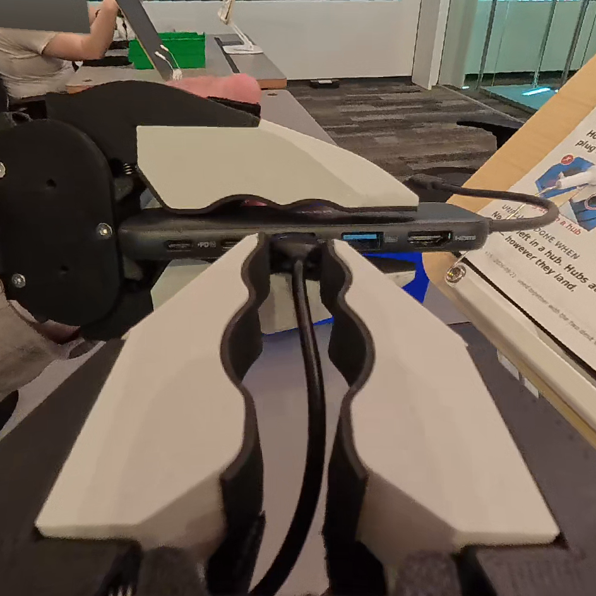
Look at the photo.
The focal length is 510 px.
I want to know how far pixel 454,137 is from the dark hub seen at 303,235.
386.2 centimeters
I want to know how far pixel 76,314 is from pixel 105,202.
4.5 centimeters
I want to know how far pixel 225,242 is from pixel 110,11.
205.4 centimeters
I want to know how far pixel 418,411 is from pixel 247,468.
2.8 centimeters
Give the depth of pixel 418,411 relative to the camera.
8.1 centimeters
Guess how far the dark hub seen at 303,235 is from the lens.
15.6 centimeters
